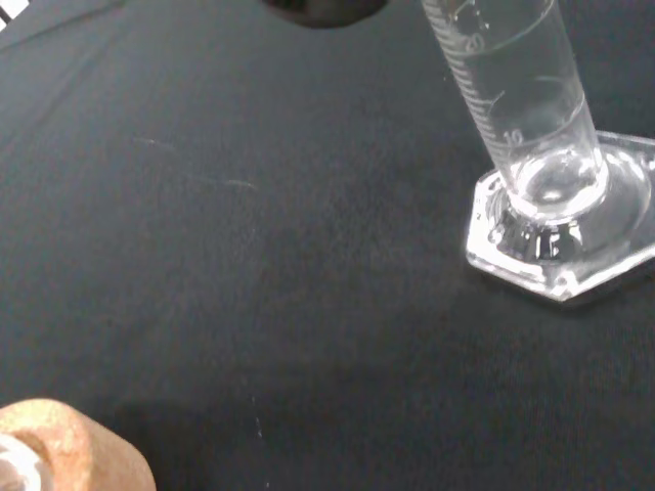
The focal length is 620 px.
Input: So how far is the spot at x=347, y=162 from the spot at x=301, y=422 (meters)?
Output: around 0.114 meters
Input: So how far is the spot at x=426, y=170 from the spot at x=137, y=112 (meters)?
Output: around 0.222 meters
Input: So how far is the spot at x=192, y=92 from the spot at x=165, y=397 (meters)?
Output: around 0.208 meters
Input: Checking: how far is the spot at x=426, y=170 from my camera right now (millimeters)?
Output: around 232 millimeters
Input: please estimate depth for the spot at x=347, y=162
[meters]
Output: around 0.257 meters
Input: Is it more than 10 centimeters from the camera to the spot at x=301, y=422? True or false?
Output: true
